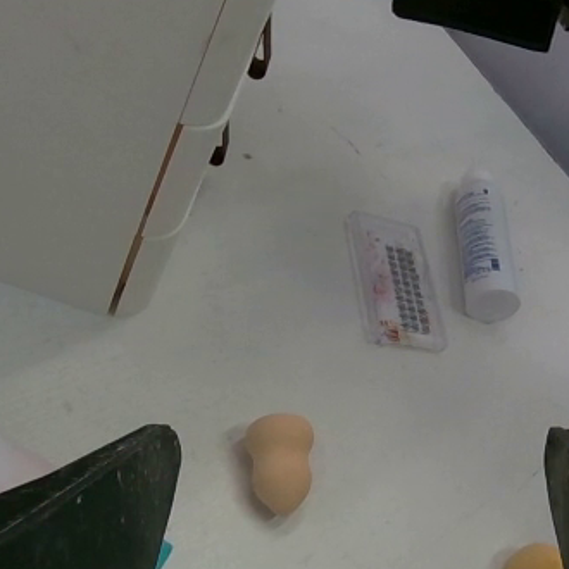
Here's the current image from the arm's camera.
Operator: To drag the white bottle near (488, 266) away from the centre of the photo, which way should it be pulled, right or left?
Robot: right
Operator: If you had to point to where the white bottle near (488, 266) is, would you point right or left of centre?
Robot: right
